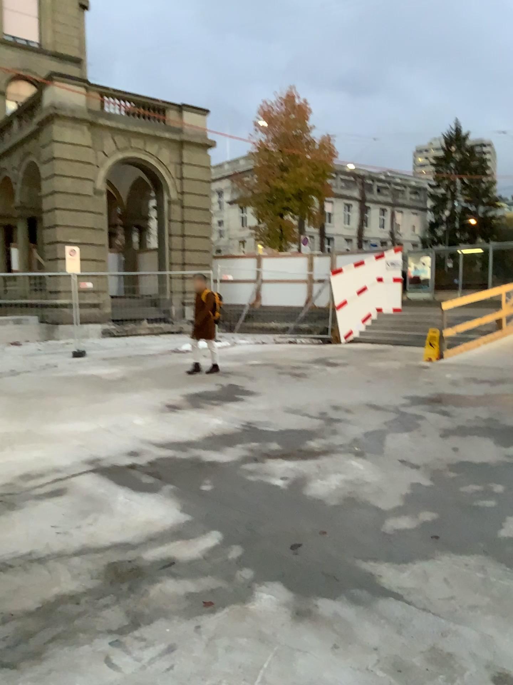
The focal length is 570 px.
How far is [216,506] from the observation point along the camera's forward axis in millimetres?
3934

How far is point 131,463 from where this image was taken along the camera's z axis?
4.95 m

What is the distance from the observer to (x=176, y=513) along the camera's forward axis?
381 centimetres

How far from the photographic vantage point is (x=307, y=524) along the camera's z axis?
3.57 metres

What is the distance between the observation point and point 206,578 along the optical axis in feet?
9.66

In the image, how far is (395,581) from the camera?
285 cm

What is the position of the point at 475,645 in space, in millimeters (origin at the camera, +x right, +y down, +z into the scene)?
(910, 1278, 2346)

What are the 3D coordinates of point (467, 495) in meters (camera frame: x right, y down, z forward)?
(1.49, 1.12, 3.99)

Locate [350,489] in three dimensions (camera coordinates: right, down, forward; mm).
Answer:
(694, 1134, 4168)

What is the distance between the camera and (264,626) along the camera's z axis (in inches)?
99.6

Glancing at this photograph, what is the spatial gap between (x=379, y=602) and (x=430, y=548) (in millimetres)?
661

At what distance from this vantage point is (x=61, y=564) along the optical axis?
10.3 ft

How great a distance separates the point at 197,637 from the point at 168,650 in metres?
0.14

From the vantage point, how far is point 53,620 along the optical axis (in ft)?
8.59
